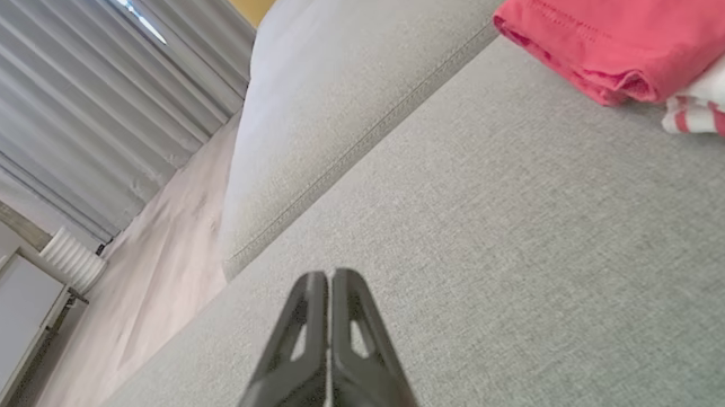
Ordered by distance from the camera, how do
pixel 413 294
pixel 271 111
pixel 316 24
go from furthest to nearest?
pixel 316 24
pixel 271 111
pixel 413 294

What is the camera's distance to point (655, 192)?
21.0 cm

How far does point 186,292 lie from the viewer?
1.842 m

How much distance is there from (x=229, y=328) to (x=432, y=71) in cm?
35.6

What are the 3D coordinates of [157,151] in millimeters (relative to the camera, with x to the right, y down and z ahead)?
(-1410, -356, 3757)

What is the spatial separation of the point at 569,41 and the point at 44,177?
4.151 m

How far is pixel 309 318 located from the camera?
0.289 feet

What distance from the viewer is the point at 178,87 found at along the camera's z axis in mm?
3608

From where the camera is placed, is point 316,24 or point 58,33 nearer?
point 316,24

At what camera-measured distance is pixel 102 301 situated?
273.9cm

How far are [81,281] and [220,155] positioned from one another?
3.736 ft

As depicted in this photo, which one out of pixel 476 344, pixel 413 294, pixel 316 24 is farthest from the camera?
pixel 316 24

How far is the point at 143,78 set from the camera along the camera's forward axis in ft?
11.670

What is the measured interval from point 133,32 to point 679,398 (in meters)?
3.780

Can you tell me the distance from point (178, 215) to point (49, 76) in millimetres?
1539

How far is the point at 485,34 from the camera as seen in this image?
591 mm

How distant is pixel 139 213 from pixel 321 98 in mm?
3468

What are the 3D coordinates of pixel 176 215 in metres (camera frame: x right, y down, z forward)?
(-0.969, 0.064, 2.833)

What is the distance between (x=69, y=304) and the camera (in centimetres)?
311.4

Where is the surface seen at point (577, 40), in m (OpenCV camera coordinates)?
(0.097, -0.074, 0.265)

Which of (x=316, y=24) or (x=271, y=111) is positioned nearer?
(x=271, y=111)

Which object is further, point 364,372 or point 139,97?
point 139,97

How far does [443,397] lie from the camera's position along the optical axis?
20.9 cm
